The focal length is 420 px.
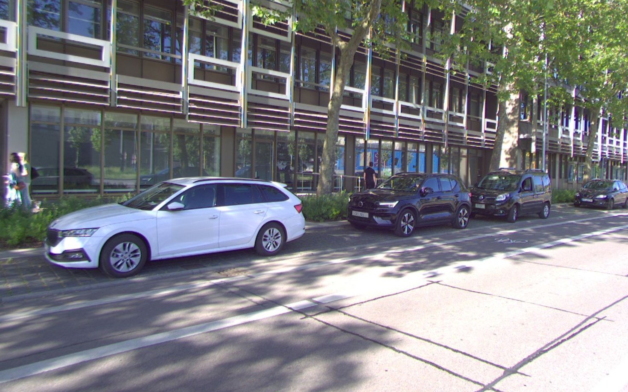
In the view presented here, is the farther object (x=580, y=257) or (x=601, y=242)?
(x=601, y=242)

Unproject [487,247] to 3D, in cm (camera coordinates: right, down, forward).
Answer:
(386, 109, 939)

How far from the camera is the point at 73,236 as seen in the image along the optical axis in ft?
20.6

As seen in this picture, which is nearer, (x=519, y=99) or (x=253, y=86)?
(x=253, y=86)

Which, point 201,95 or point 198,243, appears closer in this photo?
point 198,243

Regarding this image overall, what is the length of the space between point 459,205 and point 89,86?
12808 millimetres

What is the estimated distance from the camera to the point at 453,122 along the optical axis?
27362 millimetres

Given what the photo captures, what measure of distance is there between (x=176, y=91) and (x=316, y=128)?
7.32 meters

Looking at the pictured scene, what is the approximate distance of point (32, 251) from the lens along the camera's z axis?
7607 millimetres

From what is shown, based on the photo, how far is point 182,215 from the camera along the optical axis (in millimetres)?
7090

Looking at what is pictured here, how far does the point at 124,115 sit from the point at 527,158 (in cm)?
2815

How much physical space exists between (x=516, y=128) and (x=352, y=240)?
25.6m

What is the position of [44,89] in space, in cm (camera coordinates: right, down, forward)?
(-867, -332, 1368)

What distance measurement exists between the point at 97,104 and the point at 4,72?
2.86 m

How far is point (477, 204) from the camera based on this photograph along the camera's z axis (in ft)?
48.1

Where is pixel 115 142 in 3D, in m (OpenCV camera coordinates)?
(-10.67, -2.79, 22.96)

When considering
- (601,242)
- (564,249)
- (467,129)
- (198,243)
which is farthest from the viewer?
(467,129)

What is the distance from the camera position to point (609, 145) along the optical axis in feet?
133

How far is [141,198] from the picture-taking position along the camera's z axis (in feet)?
24.9

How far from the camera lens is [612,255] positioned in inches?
333

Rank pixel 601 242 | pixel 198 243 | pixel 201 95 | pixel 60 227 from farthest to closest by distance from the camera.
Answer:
1. pixel 201 95
2. pixel 601 242
3. pixel 198 243
4. pixel 60 227

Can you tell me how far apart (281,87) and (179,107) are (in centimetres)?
524

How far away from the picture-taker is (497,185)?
14.9 m
